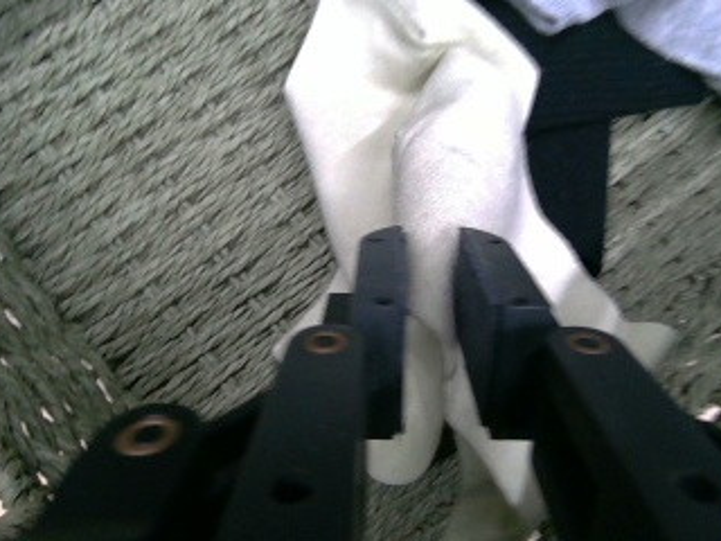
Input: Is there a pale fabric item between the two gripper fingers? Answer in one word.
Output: Yes
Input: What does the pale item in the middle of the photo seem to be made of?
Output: Soft knitted fabric
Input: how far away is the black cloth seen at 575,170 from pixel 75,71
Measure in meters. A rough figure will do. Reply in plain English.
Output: Straight-line distance, pixel 75,71 to the black cloth seen at 575,170: 0.18 m.
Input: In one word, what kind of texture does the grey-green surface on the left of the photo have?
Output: Woven
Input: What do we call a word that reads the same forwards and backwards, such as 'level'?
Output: A word that reads the same in both directions is called a palindrome.
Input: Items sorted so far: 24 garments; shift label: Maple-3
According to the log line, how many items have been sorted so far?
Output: 24 garments
